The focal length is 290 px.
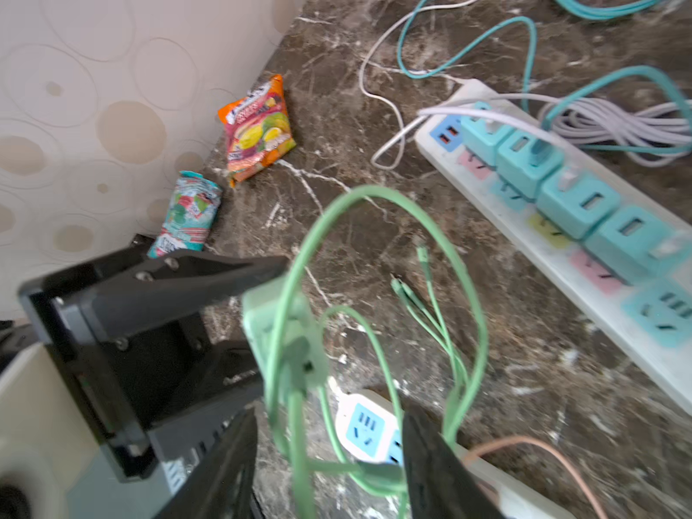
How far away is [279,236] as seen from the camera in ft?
1.36

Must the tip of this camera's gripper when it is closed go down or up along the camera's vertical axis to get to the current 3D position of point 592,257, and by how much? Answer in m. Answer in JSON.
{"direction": "up", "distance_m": 0.051}

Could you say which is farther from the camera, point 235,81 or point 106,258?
point 235,81

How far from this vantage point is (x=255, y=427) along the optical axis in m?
0.10

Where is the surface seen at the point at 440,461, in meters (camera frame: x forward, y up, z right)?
(0.070, -0.044, 0.022)

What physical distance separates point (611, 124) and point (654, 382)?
189mm

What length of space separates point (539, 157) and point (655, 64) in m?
0.17

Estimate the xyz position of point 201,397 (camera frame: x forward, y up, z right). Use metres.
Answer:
(0.138, -0.063, -0.071)

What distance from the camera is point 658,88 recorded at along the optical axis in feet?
0.85

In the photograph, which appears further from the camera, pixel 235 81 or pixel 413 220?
pixel 235 81

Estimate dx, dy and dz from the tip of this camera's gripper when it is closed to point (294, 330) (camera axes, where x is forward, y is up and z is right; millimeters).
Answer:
(16, 24, -13)

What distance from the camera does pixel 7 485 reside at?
76 millimetres

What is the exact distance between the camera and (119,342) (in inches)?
4.92

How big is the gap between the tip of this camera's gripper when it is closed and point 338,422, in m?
0.22

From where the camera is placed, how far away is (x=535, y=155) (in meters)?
0.21

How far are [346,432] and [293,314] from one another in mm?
222

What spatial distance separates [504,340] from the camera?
268 millimetres

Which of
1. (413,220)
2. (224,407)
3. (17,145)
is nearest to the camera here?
(224,407)

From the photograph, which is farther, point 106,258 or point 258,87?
point 258,87

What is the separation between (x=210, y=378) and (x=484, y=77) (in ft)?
1.24

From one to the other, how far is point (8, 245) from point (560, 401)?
0.79 metres

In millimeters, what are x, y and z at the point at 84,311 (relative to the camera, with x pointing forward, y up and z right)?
(111, -20, -106)

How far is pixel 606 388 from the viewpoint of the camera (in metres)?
0.23

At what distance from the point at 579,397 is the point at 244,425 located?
0.878 ft

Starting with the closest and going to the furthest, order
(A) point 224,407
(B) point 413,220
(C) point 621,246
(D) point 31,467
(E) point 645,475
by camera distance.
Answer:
(D) point 31,467
(A) point 224,407
(C) point 621,246
(E) point 645,475
(B) point 413,220

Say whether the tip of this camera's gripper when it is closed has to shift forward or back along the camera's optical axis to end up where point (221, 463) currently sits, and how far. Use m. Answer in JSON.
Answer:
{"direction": "back", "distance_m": 0.025}

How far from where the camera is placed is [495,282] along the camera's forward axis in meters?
0.28
